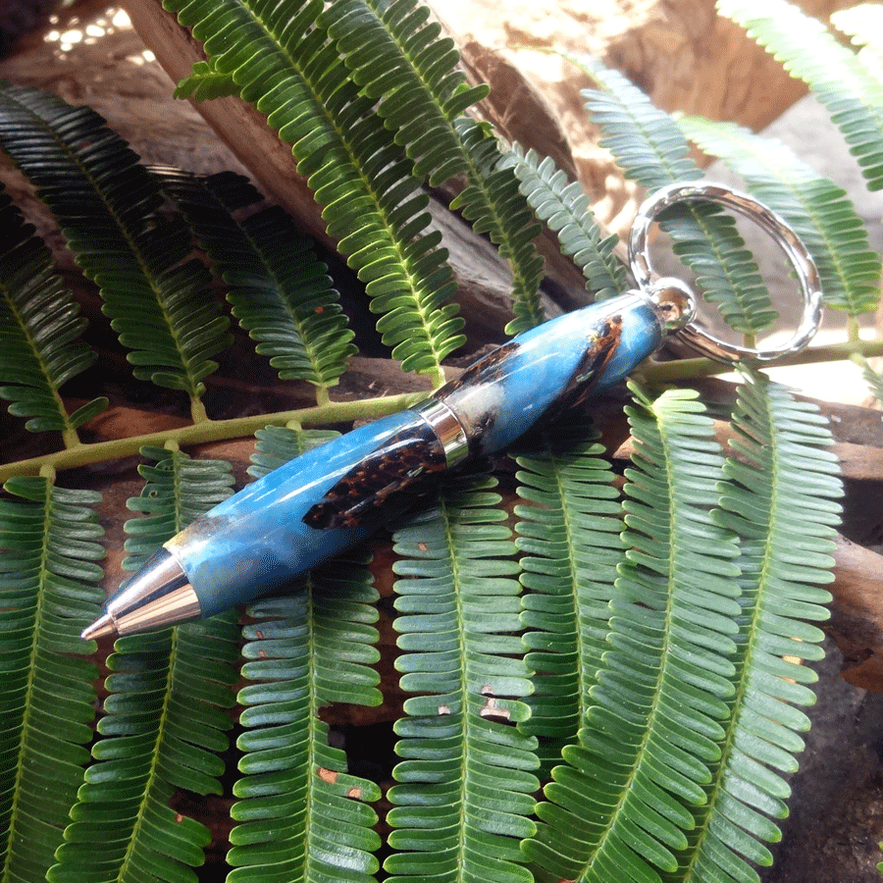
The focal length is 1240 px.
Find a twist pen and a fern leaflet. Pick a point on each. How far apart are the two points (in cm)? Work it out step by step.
Twist pen: pixel (430, 438), depth ≈ 14.9 cm
Fern leaflet: pixel (565, 577), depth ≈ 14.6 cm
Difference across the image ≈ 2.3 cm
Depth difference = 14.9 − 14.6 = 0.3 cm
Straight-line distance = √(difference across the image² + depth difference²) = √(2.3² + 0.3²) = 2.3 cm
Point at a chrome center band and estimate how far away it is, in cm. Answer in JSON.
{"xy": [445, 429], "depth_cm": 15.0}
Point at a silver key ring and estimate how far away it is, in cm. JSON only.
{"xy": [764, 224], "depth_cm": 17.9}
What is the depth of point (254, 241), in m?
0.17
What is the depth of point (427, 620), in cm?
14.2
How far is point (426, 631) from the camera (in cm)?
14.2
